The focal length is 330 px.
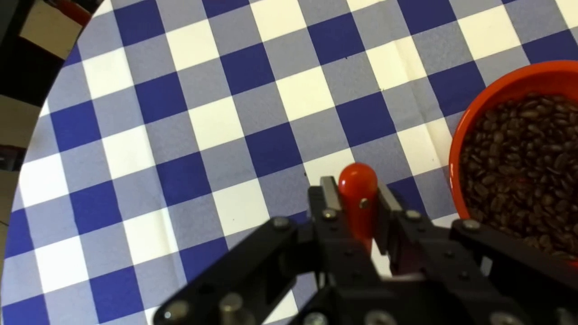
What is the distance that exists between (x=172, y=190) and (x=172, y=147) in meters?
0.04

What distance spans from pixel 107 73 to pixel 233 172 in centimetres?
15.7

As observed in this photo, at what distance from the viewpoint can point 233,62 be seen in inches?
12.29

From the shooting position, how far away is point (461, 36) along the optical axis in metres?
0.30

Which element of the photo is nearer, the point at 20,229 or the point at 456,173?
the point at 456,173

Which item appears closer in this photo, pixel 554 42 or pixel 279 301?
pixel 279 301

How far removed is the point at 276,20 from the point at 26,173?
27.8cm

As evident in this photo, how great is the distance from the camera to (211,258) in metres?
0.30

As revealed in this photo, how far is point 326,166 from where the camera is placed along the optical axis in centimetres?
29.7

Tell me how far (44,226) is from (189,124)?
0.17m

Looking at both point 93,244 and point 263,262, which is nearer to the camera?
point 263,262

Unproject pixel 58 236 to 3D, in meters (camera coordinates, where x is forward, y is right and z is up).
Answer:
(0.307, -0.213, -0.069)

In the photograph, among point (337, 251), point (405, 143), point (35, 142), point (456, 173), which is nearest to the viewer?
point (337, 251)

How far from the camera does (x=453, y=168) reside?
23.5cm

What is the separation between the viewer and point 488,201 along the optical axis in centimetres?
25.6

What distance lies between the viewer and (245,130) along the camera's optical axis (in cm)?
30.5

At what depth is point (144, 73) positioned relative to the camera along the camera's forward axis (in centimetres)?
31.6

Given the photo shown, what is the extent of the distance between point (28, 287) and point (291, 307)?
0.794 feet

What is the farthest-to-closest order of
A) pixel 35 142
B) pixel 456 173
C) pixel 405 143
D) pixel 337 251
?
pixel 35 142
pixel 405 143
pixel 456 173
pixel 337 251

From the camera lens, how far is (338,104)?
0.991ft

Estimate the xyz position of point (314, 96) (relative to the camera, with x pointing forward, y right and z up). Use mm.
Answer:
(304, 24, 60)

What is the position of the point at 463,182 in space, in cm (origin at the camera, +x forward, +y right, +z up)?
(26.0, 13.7, -1.6)

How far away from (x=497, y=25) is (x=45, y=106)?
43.0cm
